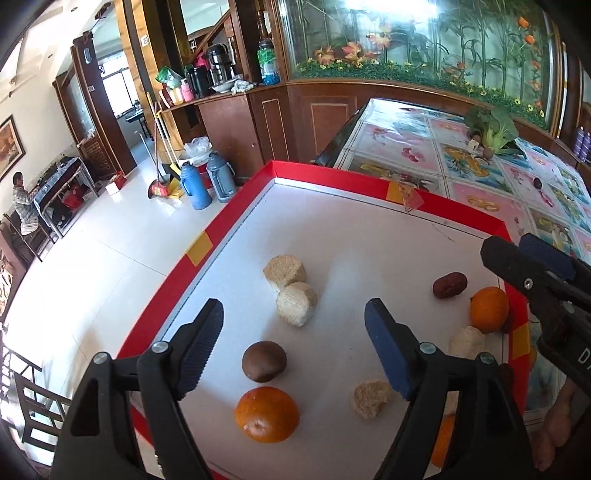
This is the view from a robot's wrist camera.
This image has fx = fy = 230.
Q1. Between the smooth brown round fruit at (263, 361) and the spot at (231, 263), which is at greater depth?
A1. spot at (231, 263)

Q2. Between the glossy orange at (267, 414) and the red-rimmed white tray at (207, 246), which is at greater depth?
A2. red-rimmed white tray

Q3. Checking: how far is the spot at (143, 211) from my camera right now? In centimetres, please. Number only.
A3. 173.0

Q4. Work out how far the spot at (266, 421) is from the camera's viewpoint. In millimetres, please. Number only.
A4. 81

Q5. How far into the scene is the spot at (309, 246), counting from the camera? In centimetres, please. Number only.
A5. 18.3

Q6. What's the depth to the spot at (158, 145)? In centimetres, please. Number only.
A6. 166.7

